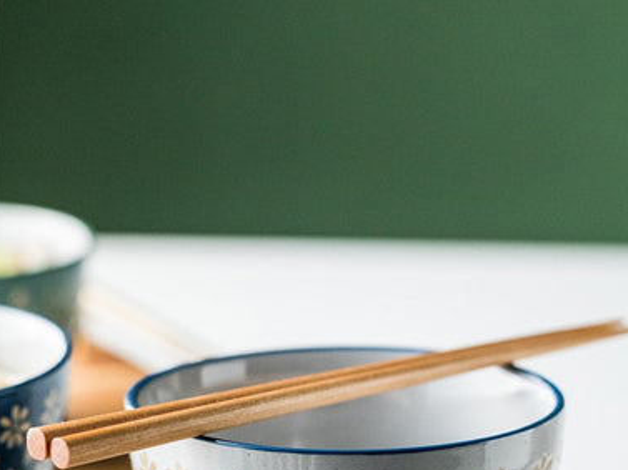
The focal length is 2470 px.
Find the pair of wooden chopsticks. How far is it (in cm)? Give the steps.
Location: (282, 395)
Edge pixels: (32, 450), (627, 325)
Span in the image = √((627 - 32)² + (450 - 325)²) = 608 px
True span ≈ 17.1 cm
Depth = focal length × true span / span in the image = 2470 × 17.1 / 608 = 69.5 cm
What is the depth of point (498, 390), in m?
0.766
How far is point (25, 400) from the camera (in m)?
0.753
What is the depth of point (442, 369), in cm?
75.4
